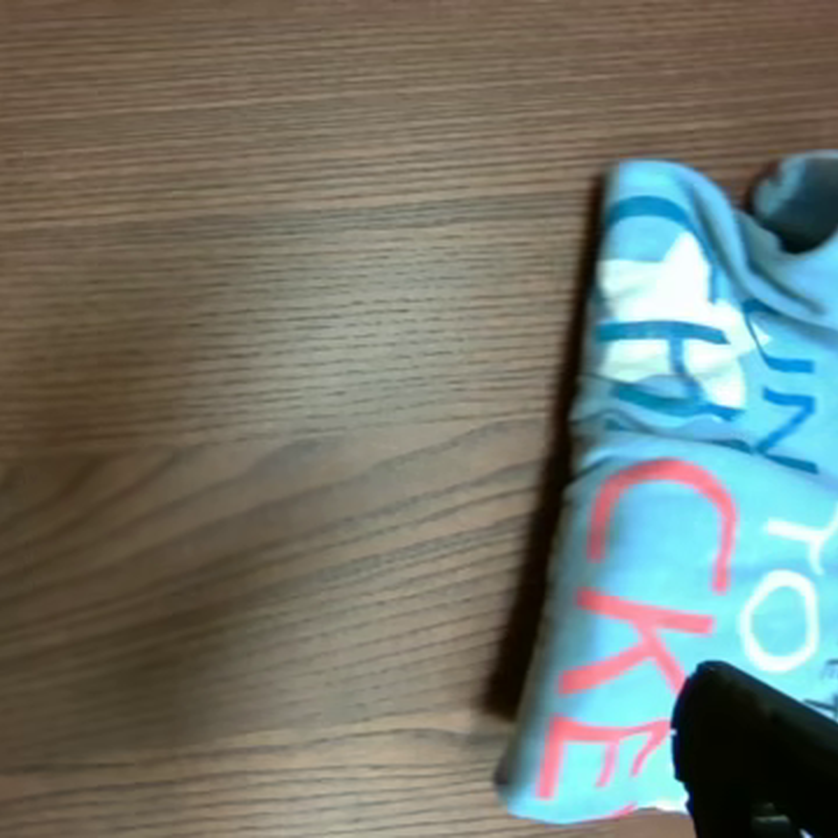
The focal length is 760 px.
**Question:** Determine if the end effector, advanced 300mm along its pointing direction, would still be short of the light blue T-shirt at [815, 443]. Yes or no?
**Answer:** No.

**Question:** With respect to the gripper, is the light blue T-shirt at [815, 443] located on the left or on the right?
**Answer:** To center on the light blue T-shirt at [815, 443], the arm must translate right.

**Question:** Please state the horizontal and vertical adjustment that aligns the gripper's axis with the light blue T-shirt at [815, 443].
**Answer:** The in-plane displacement from the gripper axis to the light blue T-shirt at [815, 443] amounts to 192mm right and 64mm down.

